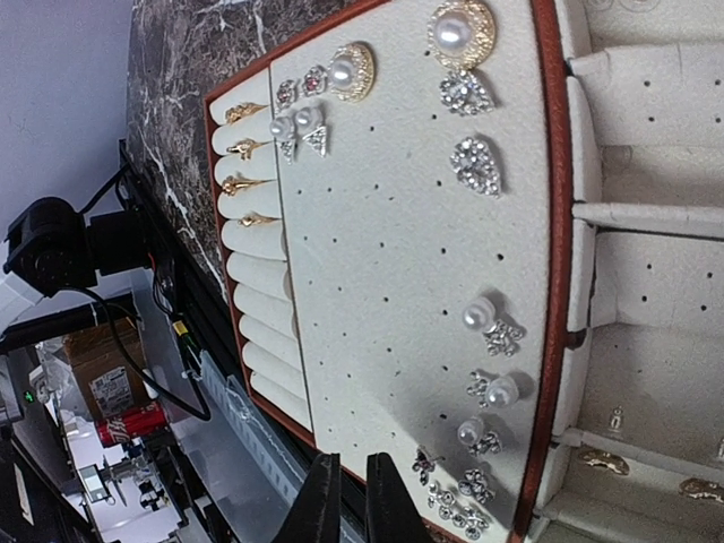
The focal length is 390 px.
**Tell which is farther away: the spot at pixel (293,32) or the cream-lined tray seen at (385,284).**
spot at pixel (293,32)

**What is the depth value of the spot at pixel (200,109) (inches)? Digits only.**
9

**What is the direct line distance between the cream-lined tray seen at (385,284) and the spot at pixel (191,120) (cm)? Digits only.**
21

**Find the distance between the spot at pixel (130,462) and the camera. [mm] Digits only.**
2598

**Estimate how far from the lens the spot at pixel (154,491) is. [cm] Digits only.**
282

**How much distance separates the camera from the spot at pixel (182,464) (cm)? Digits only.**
62

